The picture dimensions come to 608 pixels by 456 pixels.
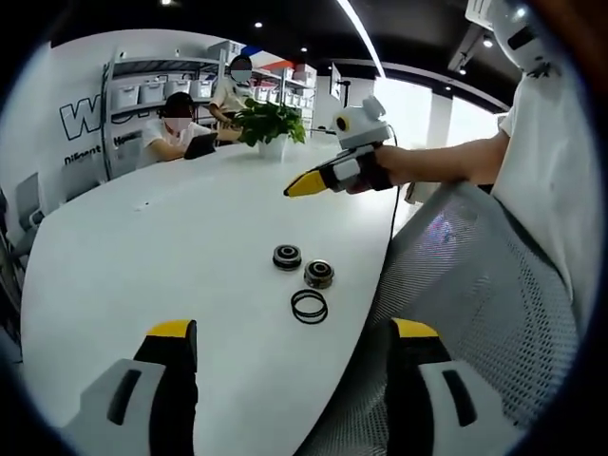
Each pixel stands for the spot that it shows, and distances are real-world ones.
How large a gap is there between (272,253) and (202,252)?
118 millimetres

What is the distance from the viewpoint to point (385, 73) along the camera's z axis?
12.987ft

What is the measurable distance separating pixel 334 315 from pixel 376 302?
3.32 inches

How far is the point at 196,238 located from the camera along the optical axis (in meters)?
0.34

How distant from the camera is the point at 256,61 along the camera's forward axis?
296.1 centimetres

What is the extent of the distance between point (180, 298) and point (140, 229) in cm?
25.0

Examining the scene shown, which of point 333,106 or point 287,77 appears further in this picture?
point 333,106

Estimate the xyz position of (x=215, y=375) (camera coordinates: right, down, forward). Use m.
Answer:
(-0.083, 0.144, 0.147)

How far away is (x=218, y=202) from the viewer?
47.4 cm

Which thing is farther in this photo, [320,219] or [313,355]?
[320,219]

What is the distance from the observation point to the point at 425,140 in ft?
14.35

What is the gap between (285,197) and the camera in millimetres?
524

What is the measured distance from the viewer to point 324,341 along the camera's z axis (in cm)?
19.7

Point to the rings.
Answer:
(309, 306)

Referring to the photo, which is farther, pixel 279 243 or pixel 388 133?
pixel 279 243

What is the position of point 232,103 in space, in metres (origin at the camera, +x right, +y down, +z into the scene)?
(-0.570, -1.090, 1.391)

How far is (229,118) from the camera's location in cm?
143.3

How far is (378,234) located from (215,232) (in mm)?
331
